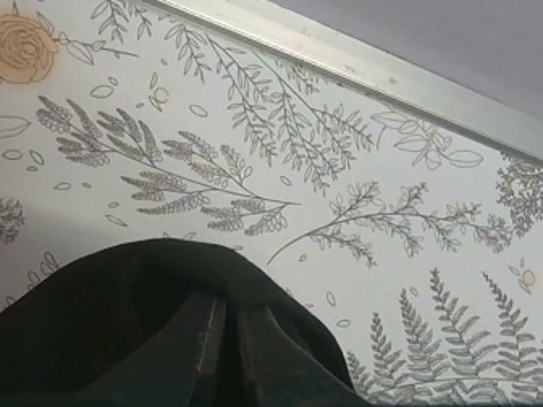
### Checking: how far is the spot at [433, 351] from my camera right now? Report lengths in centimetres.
~29.5 centimetres

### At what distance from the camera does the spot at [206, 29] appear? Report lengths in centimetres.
~26.6 centimetres

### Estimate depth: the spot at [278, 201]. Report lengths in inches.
~10.6 inches

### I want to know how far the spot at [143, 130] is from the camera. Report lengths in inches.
~9.8 inches

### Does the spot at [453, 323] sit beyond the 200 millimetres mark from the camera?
yes

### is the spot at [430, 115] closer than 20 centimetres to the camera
no

